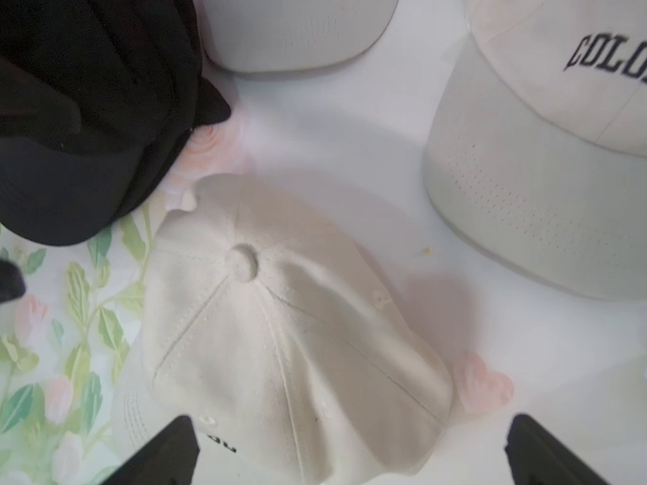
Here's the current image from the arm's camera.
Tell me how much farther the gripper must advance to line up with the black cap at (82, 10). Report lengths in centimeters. 16 centimeters
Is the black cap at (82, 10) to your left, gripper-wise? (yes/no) yes
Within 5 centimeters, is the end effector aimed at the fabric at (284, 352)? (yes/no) yes
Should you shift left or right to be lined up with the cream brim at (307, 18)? left
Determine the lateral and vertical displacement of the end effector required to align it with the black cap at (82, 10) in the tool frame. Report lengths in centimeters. left: 16 centimeters; up: 12 centimeters
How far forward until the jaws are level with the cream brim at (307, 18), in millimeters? 247 millimeters
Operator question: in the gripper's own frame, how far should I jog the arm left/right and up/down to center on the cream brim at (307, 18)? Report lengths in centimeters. left: 4 centimeters; up: 12 centimeters
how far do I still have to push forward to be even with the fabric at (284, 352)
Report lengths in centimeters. 4 centimeters
